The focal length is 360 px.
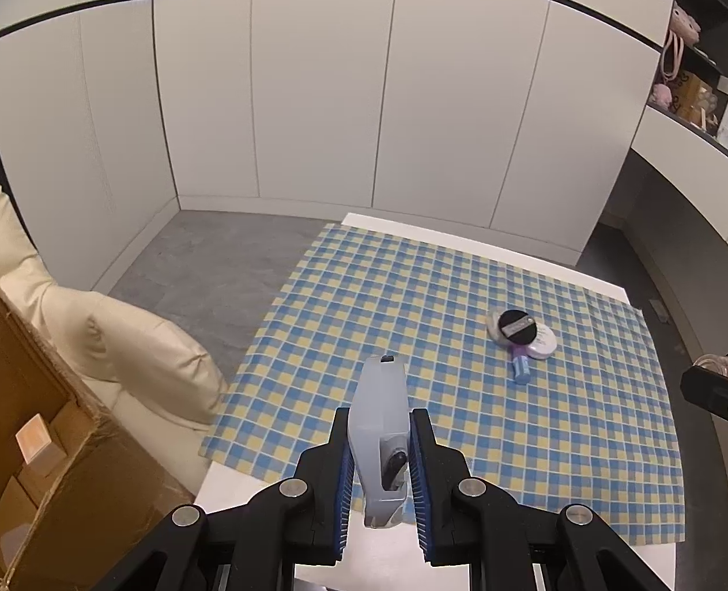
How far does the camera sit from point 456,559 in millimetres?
58

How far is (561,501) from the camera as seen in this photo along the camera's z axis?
0.275m

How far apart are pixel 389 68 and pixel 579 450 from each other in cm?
113.6

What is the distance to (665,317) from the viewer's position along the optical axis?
3.884 feet

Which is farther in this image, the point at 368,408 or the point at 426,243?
the point at 426,243

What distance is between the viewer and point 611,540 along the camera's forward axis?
0.043m

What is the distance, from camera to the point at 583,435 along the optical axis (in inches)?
12.99

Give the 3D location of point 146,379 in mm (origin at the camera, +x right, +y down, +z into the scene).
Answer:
(-243, 87, 332)

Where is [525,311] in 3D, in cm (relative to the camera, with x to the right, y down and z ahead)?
(23.2, 1.9, 47.2)

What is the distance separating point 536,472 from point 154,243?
1495 millimetres

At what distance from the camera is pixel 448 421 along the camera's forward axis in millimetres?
344

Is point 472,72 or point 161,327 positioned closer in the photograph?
point 161,327

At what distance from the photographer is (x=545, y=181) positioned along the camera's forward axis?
1137 mm

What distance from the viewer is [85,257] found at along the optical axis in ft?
3.035

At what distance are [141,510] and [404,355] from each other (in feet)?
1.036

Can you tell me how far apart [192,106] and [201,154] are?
0.707 ft

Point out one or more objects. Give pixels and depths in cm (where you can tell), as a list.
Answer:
- cardboard box (29, 449)
- cream cushion (109, 345): 32.6 cm

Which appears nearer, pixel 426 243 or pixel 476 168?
pixel 426 243
